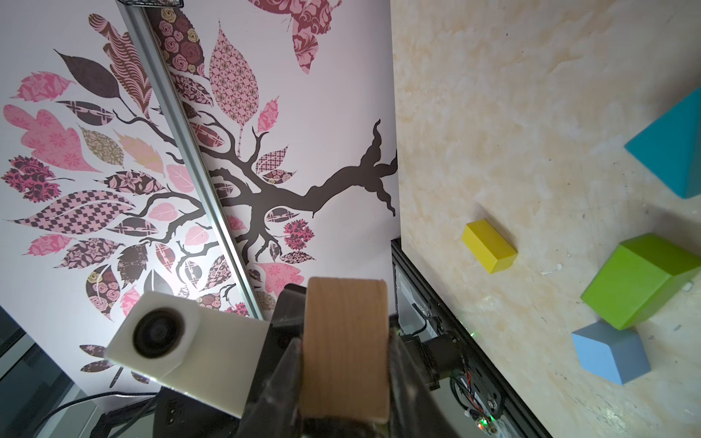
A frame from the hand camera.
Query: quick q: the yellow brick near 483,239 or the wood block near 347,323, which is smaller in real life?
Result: the wood block
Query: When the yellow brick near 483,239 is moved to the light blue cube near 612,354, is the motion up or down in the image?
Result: down
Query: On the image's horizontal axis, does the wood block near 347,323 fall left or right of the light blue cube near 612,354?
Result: left
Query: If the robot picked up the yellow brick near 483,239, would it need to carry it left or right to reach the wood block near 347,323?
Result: left
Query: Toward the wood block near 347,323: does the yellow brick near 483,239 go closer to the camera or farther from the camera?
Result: closer
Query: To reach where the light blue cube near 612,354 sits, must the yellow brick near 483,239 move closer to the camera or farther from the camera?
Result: closer
